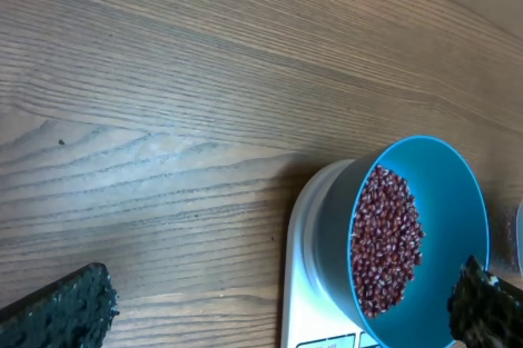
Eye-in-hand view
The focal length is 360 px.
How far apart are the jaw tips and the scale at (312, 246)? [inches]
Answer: It measures 8in.
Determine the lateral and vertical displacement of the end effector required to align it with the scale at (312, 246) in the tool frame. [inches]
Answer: Move 1in right and 5in down.
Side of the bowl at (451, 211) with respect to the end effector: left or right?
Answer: I'm going with right.
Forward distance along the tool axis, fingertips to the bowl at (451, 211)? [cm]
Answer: Around 21cm forward.
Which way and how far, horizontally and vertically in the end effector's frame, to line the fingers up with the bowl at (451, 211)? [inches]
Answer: Go 6in right and 5in down.
